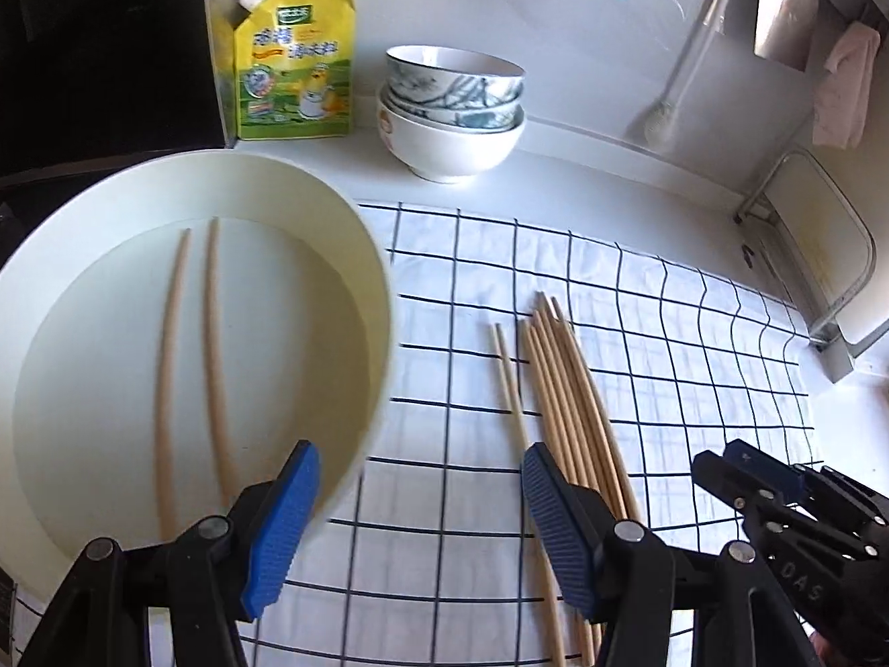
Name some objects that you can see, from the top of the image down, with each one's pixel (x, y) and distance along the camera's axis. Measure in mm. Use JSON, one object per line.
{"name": "patterned ceramic bowl", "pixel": [427, 76], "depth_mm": 254}
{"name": "patterned ceramic bowl", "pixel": [502, 117], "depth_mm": 293}
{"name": "white bowl", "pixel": [432, 152], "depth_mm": 312}
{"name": "wooden chopstick", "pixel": [216, 395], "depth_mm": 208}
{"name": "wooden chopstick", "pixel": [603, 432], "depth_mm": 246}
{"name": "wooden chopstick", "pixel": [164, 486], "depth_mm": 178}

